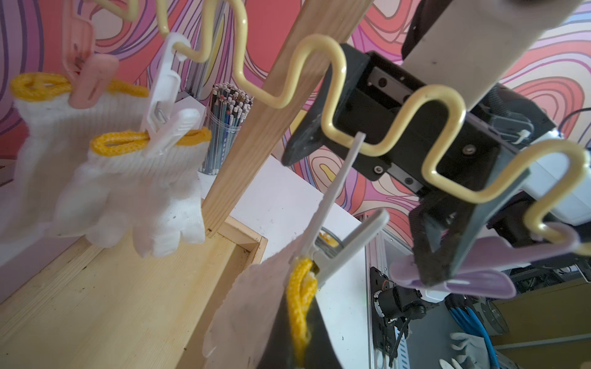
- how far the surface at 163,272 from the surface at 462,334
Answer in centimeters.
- My estimate is 84.0 centimeters.
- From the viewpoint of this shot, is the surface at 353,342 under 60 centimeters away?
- yes
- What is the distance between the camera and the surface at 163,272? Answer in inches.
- Approximately 13.1 inches.
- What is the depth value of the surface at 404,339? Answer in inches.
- The camera is 21.4 inches from the surface at 404,339.
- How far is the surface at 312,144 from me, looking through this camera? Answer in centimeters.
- Close to 14.3 centimeters.
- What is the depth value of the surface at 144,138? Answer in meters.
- Looks like 0.153 meters.
